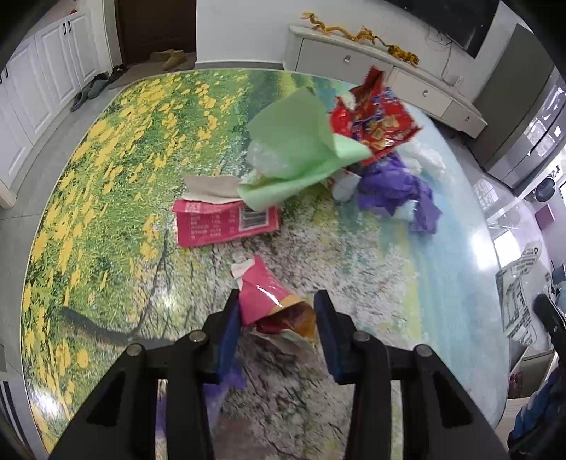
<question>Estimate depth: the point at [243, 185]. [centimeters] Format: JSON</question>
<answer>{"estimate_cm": 12.8}</answer>
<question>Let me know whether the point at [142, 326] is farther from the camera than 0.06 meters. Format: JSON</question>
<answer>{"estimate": true}</answer>
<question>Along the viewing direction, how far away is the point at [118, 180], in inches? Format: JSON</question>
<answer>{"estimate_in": 6.2}</answer>
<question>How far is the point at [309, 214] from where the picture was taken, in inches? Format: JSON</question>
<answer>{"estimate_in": 6.6}</answer>
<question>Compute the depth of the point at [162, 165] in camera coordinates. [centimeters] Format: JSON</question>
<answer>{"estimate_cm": 17.1}</answer>
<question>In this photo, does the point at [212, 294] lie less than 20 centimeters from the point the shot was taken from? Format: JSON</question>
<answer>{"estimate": true}</answer>
